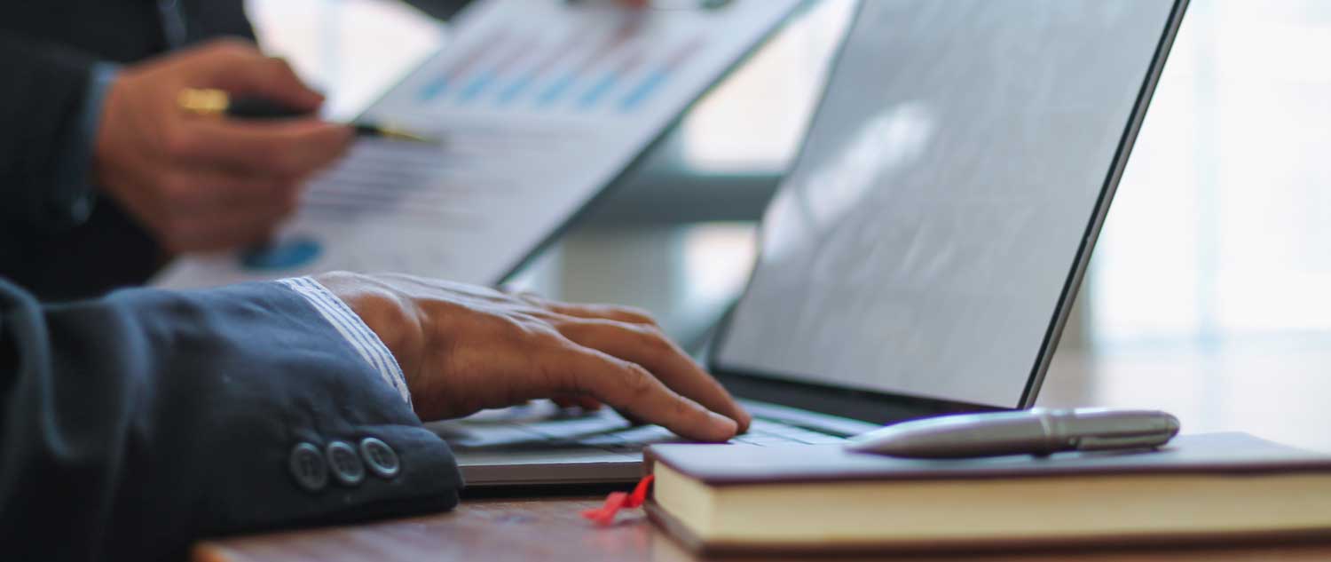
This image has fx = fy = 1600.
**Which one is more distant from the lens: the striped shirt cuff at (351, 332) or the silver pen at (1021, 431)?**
striped shirt cuff

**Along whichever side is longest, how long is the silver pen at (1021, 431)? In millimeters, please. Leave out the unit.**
128

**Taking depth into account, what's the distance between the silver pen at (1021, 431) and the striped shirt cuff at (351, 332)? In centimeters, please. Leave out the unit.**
30.5

